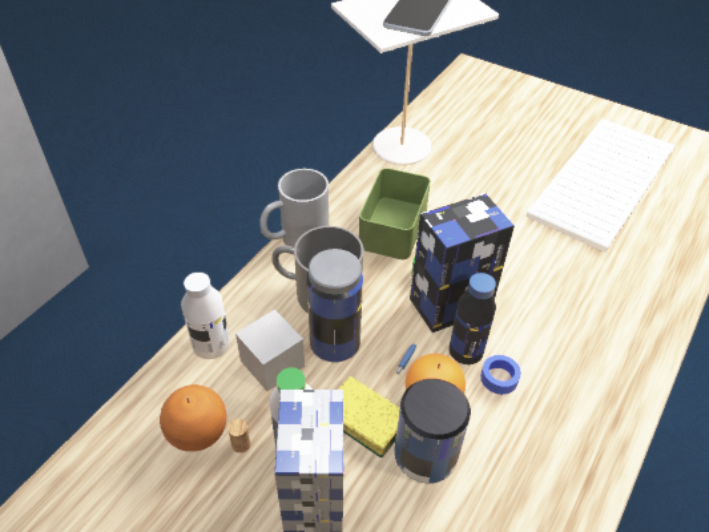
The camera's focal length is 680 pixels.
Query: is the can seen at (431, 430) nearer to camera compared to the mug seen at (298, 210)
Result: yes
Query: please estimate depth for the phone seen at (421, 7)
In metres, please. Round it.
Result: 0.99
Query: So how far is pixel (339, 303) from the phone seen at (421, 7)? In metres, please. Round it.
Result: 0.48
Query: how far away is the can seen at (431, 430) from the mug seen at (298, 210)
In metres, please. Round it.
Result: 0.39
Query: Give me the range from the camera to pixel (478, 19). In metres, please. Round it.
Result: 0.98
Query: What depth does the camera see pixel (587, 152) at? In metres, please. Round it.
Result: 1.16
